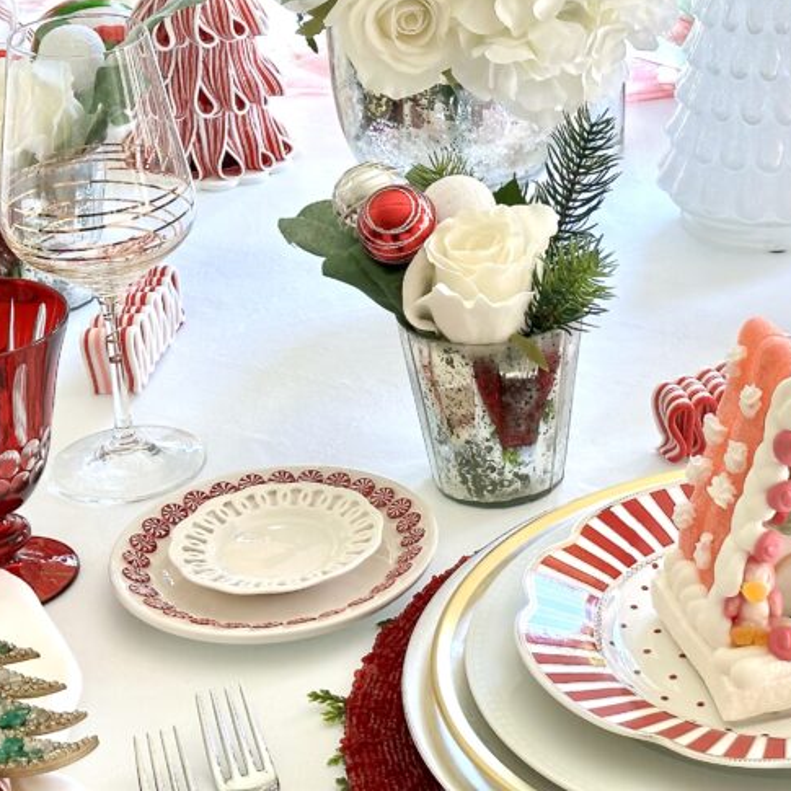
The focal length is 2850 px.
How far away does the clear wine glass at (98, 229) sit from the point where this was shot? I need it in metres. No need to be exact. 1.3
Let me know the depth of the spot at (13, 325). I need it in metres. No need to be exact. 1.3
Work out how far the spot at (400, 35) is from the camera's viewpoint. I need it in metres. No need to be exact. 1.4
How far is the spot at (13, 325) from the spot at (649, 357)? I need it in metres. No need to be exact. 0.3
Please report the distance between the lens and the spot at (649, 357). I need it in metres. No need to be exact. 1.4
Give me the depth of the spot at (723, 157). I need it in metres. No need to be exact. 1.6
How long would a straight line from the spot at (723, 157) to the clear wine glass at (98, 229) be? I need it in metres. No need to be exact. 0.4
